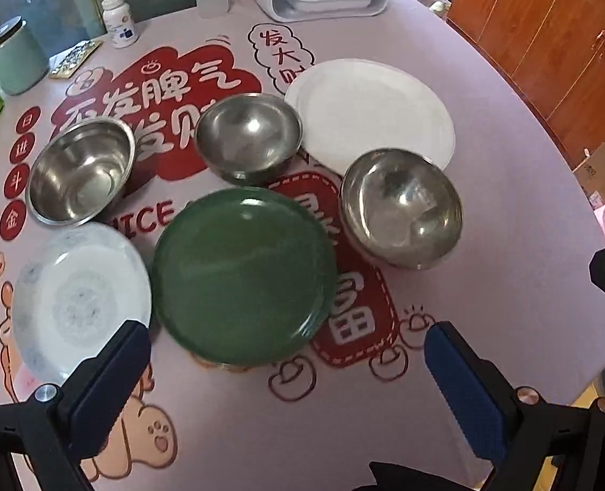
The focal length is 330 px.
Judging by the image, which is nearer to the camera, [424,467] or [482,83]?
[424,467]

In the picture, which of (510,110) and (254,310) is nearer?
(254,310)

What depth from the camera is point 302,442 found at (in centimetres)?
26.2

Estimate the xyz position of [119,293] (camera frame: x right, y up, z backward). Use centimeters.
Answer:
(-18.2, -5.0, -29.0)

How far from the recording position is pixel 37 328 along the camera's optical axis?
0.260 m

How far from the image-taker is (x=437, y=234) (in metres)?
0.295

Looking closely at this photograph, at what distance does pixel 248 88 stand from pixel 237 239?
0.765 ft

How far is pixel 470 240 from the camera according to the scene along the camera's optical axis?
1.154ft

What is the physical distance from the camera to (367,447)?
0.263 meters

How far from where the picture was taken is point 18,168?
343 millimetres

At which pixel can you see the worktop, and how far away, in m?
(233,457), 0.250 m

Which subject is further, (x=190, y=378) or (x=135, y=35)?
(x=135, y=35)

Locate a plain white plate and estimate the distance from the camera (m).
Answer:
[372, 113], 0.413 m

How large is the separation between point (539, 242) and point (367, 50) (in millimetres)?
401

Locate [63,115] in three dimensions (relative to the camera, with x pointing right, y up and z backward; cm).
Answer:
(-37.4, 20.1, -38.5)

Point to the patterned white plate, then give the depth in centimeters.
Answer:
[81,299], 28.3 centimeters

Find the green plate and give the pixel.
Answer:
[244,275]

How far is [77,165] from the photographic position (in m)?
0.334

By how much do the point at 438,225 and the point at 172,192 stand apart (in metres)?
0.285

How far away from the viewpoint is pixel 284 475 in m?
0.247

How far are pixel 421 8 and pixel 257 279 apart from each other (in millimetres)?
700
